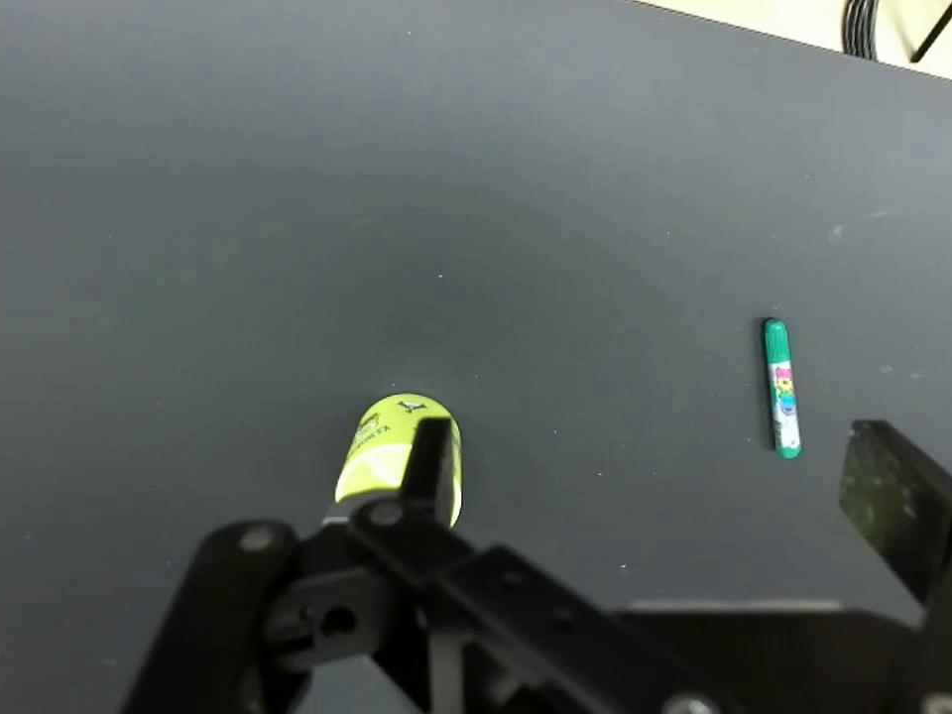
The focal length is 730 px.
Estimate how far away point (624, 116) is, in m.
0.523
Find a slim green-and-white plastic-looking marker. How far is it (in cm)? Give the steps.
Location: (784, 397)
Opposite edges: (773, 319), (788, 459)
Apparent span = sqrt((788 - 773)**2 + (459 - 319)**2) = 141 px
Actual span ~ 12.0 cm
Depth = focal length * actual span / apparent span = 730 * 12.0 / 141 = 62.1 cm
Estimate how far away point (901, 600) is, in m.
0.685
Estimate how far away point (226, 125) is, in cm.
50.6
